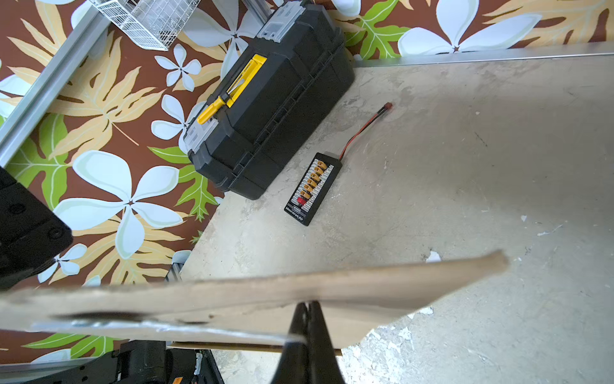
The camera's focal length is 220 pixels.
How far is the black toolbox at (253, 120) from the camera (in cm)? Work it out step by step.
Physical span ~ 38.9 cm
Edges: (207, 177), (333, 24)
Span in the image = sqrt((333 - 207)**2 + (177 - 24)**2) = 198 px
Depth = focal length * physical span / span in the image = 220 * 38.9 / 198 = 43.2 cm
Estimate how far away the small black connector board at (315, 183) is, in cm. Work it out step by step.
Physical span ~ 14.1 cm
Edges: (295, 218), (331, 157)
Span in the image = sqrt((331 - 295)**2 + (218 - 157)**2) = 71 px
Depth = focal length * physical span / span in the image = 220 * 14.1 / 71 = 43.7 cm
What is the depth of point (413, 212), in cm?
33.5
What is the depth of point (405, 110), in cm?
41.6
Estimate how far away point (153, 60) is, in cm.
49.9
